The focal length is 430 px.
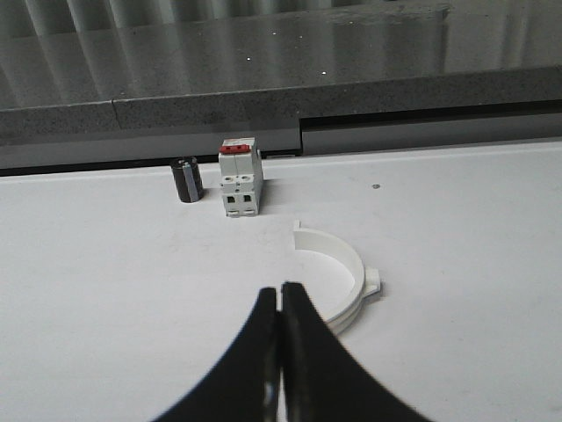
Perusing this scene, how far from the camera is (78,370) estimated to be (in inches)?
12.37

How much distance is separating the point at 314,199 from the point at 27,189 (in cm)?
38.5

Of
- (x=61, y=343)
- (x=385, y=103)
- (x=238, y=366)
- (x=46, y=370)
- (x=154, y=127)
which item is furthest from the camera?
(x=154, y=127)

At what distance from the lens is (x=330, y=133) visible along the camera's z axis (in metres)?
0.562

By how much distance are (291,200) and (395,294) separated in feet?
0.576

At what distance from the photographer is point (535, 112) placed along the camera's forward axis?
0.531 meters

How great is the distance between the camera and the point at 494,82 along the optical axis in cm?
49.4

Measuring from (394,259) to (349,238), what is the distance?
0.050m

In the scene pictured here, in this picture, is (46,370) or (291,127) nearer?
(46,370)

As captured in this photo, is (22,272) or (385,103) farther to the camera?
(385,103)

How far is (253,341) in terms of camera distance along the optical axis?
3.33 inches

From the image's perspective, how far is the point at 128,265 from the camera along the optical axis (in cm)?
41.5

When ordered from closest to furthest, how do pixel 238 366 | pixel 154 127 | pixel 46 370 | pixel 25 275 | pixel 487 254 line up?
pixel 238 366 → pixel 46 370 → pixel 487 254 → pixel 25 275 → pixel 154 127

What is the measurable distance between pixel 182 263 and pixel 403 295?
0.201m

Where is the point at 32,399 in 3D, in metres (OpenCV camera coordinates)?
(-0.167, 0.135, 0.297)

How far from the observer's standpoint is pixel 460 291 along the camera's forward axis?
34.0 cm

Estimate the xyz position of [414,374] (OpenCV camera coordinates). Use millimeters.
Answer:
(88, 112, 282)

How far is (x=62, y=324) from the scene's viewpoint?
0.355 meters

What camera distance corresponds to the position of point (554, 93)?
0.497 meters

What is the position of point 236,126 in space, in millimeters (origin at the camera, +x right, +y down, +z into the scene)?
(-53, -96, 555)

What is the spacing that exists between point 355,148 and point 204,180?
0.202m

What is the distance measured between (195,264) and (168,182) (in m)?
0.182

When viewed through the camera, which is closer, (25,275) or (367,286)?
(367,286)
